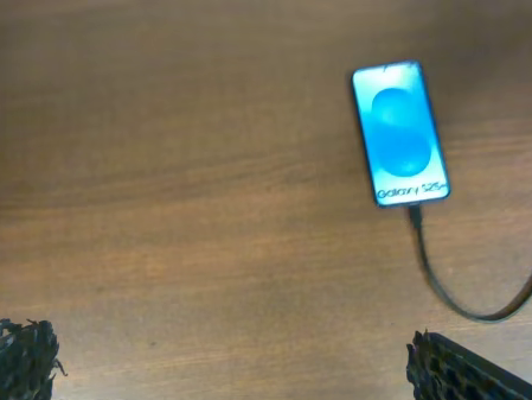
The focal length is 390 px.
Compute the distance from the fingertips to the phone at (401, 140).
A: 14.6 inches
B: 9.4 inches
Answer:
A
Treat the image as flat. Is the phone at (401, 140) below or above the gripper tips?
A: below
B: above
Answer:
B
